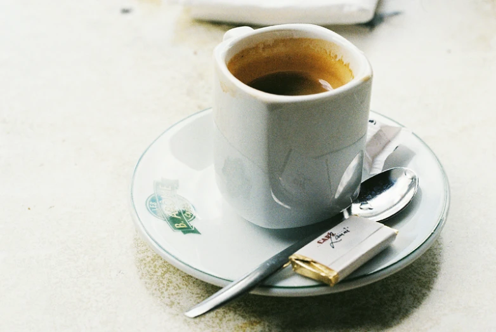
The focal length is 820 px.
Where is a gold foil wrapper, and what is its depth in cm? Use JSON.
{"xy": [313, 270], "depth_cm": 28.7}
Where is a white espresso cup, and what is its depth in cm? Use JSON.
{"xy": [289, 129], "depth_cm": 28.9}
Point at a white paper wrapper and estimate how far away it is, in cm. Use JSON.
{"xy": [342, 250], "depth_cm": 29.3}
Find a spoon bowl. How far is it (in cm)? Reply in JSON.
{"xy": [385, 194], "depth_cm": 33.3}
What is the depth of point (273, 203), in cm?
30.9
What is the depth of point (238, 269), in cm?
30.1
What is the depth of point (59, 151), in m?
0.401
